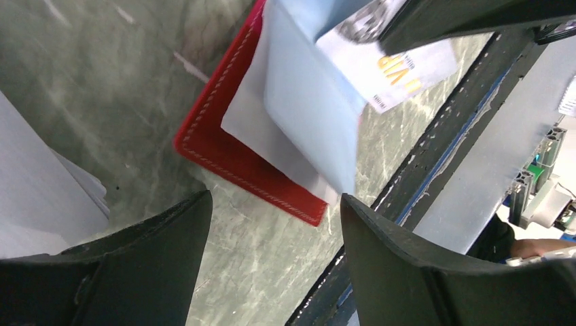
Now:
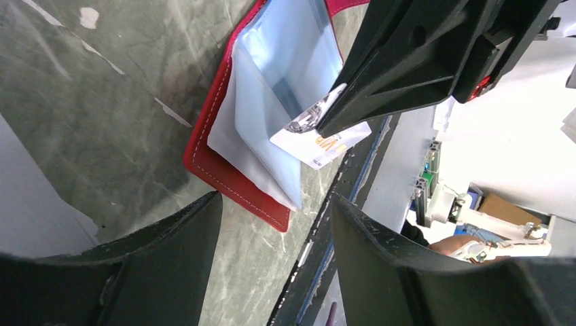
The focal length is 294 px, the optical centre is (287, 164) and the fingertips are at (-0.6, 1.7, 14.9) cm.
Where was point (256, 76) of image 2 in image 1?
[296, 35]
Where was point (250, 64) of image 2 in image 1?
[290, 21]
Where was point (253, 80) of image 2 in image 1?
[292, 41]
